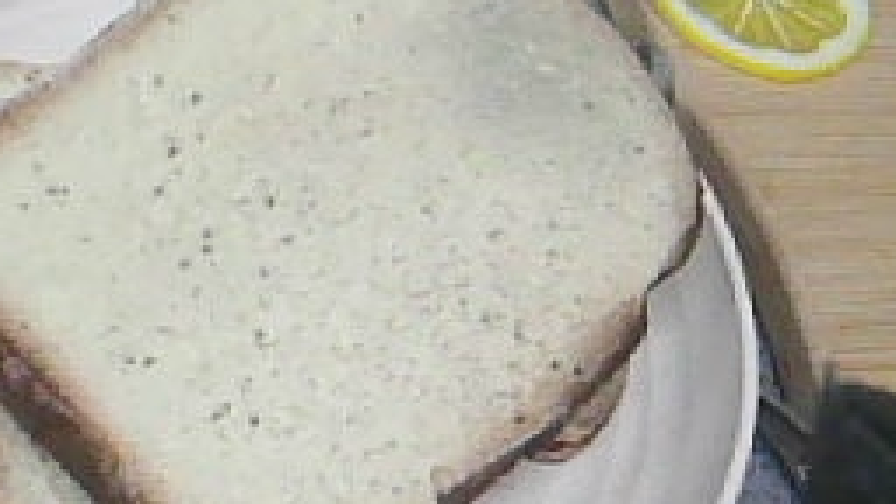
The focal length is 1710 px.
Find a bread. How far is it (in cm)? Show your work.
Pixel: (316, 243)
Edges: (129, 14), (513, 459)
Size in pixels = √((513 - 129)² + (459 - 14)²) = 588 px
Physical size ≈ 10.3 cm
Distance = focal length × physical size / size in pixels = 1710 × 10.3 / 588 = 30.0 cm
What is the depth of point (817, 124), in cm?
40.5
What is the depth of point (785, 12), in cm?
42.4
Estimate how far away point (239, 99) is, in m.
0.309
